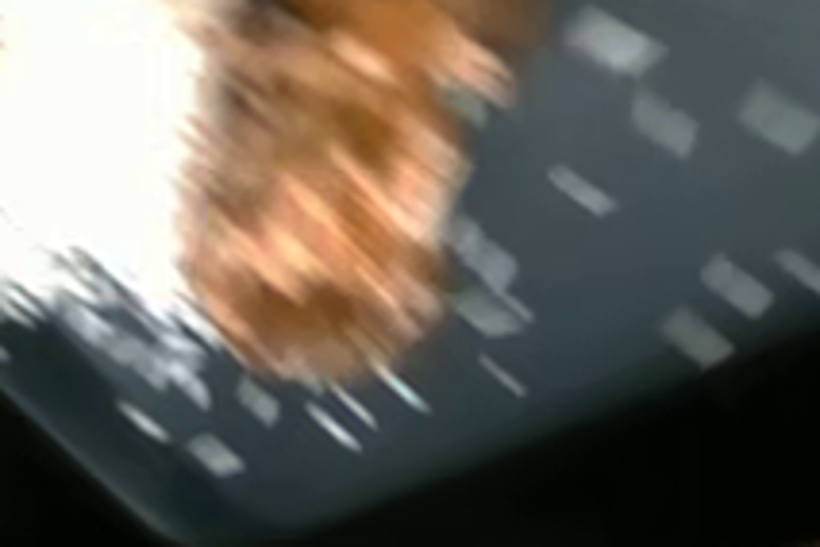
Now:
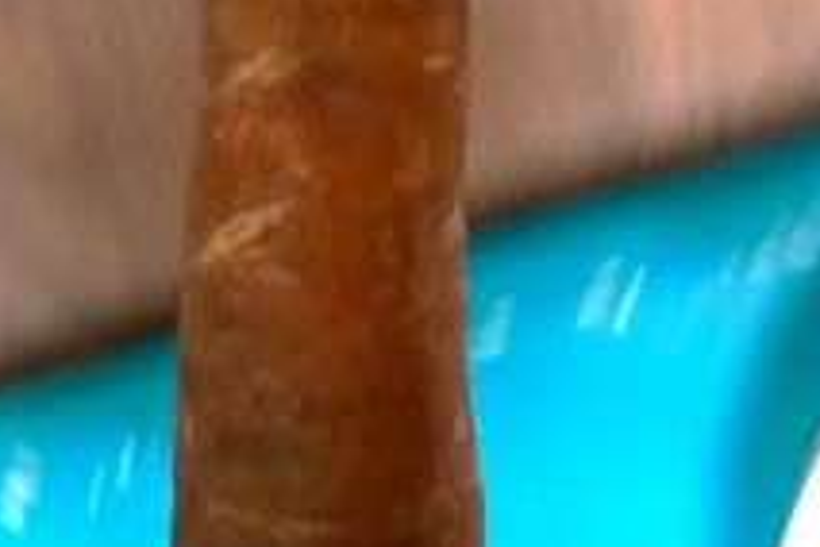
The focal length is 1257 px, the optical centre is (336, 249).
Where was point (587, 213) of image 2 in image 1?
out of view
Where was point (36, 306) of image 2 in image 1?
out of view
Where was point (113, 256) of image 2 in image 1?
out of view
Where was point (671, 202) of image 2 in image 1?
out of view
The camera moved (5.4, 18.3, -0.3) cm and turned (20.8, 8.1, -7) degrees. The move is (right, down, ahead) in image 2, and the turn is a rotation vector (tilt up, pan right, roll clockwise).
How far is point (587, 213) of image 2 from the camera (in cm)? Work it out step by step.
In image 1: out of view, so can't triangulate
Estimated depth ≈ 21.2 cm
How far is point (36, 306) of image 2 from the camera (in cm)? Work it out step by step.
In image 1: out of view, so can't triangulate
Estimated depth ≈ 21.7 cm
